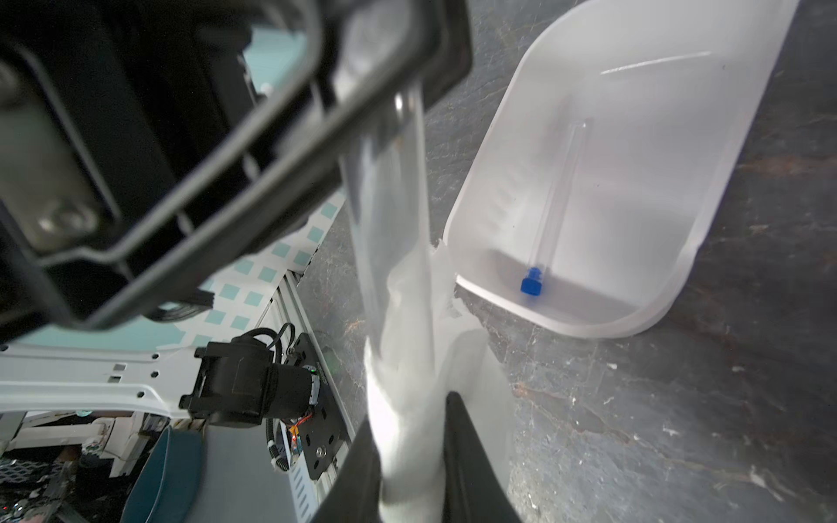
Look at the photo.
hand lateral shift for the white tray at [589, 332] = right: 96mm
